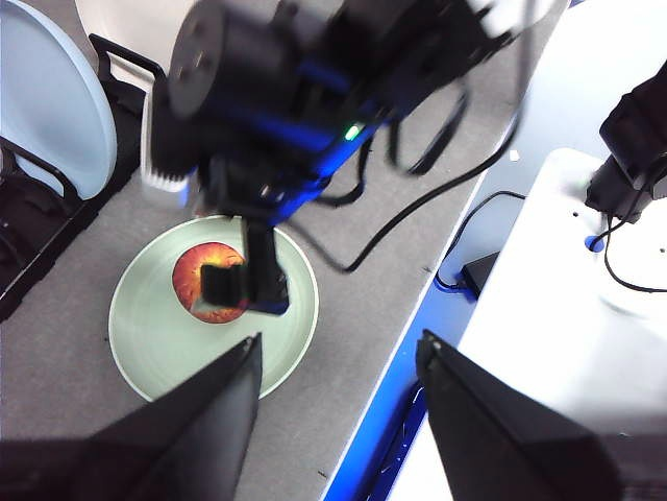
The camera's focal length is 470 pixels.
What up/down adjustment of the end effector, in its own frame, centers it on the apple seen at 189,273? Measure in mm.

down 98 millimeters

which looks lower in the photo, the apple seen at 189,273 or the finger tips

the finger tips

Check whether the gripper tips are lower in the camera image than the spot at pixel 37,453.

no

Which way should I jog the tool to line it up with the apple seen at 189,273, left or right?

left

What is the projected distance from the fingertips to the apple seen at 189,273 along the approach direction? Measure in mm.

roughly 289 millimeters

